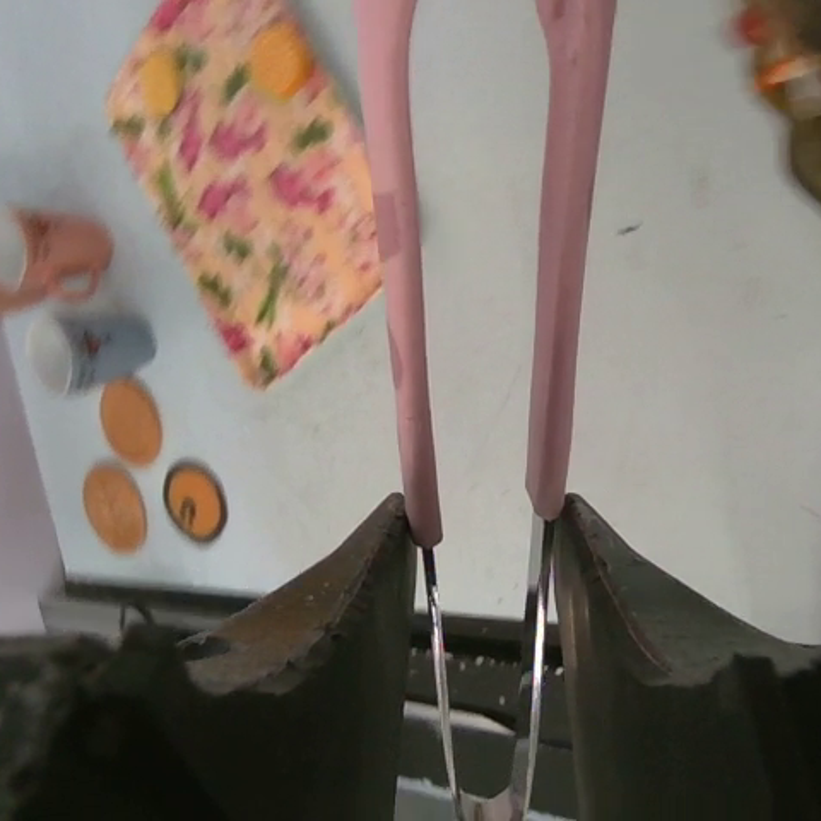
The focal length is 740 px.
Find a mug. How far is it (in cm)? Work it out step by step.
Location: (45, 247)
Opposite edges: (37, 292), (51, 213)
Size in pixels = sqrt((51 - 37)^2 + (292 - 213)^2) = 80 px
Actual size ≈ 7.1 cm
Depth = focal length * actual size / size in pixels = 740 * 7.1 / 80 = 65.7 cm
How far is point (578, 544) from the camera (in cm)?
11.1
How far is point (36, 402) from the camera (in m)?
0.817
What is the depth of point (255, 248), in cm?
58.3
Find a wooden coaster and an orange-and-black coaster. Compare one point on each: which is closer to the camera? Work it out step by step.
Wooden coaster: at (115, 512), depth ≈ 76.9 cm
Orange-and-black coaster: at (195, 503), depth ≈ 69.6 cm
Depths: 69.6 < 76.9
Closer to the camera: orange-and-black coaster
